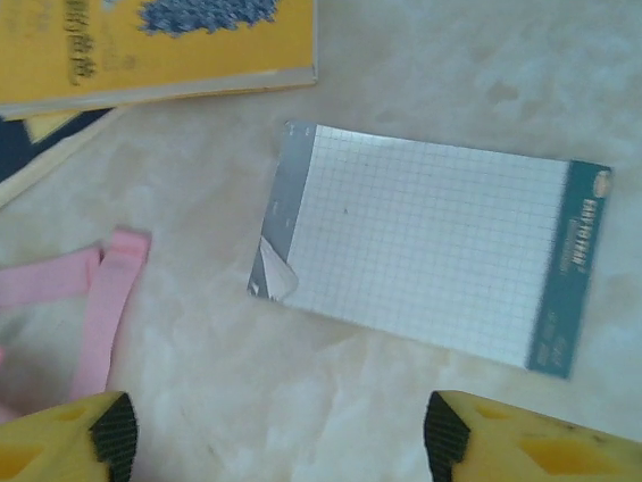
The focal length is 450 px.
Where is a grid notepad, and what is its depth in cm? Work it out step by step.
Position in the image: (426, 257)
Endpoints: (269, 200), (590, 274)
Span in pixels = √((590 - 269)² + (274 - 200)²) = 329 px
Real span ≈ 15.0 cm
Depth = focal length × real span / span in pixels = 450 × 15.0 / 329 = 20.5 cm
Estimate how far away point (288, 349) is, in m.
0.228
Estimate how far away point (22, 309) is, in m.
0.283
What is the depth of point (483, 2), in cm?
22.5
